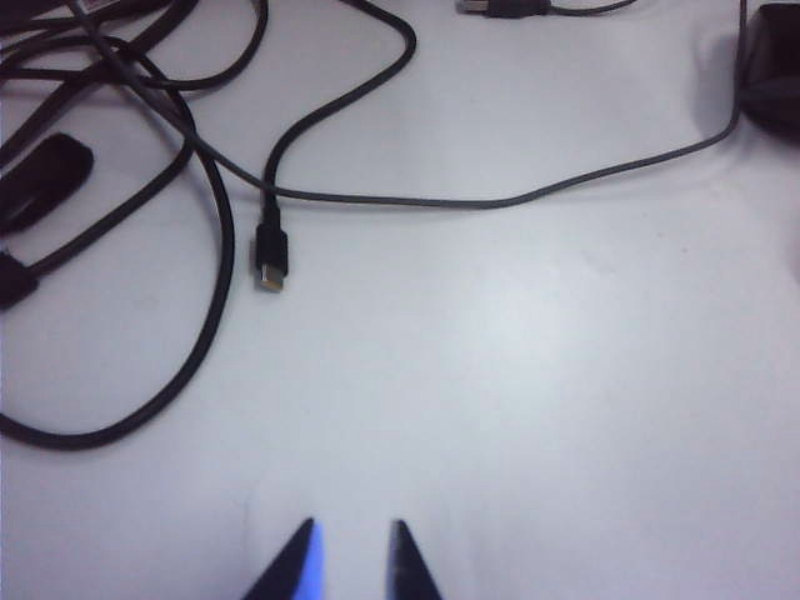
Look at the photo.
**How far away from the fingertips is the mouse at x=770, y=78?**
24.1 cm.

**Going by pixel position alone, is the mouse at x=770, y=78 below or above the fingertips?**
Above.

